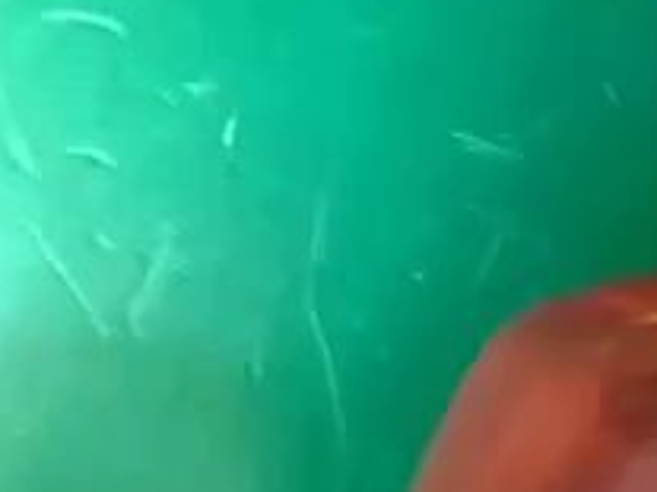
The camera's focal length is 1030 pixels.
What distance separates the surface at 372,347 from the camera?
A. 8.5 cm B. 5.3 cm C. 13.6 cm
C
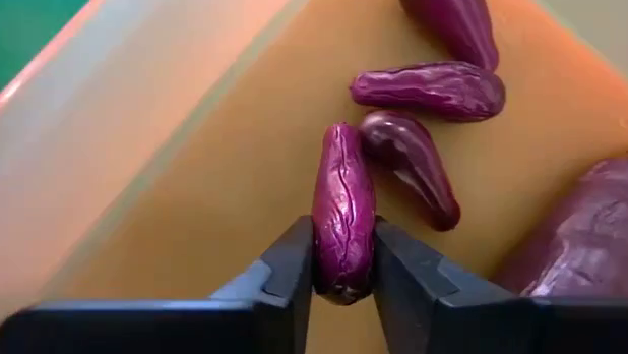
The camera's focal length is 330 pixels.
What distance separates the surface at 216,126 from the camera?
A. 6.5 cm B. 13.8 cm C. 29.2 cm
B
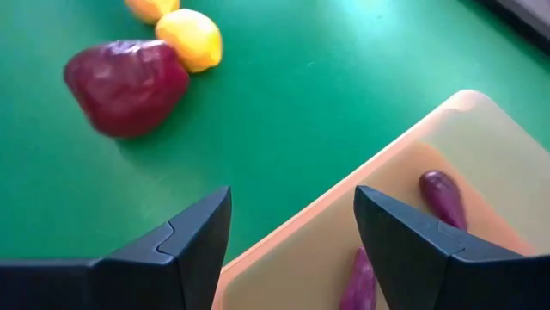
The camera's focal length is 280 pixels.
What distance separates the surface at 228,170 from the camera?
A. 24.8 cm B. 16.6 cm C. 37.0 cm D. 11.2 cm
A
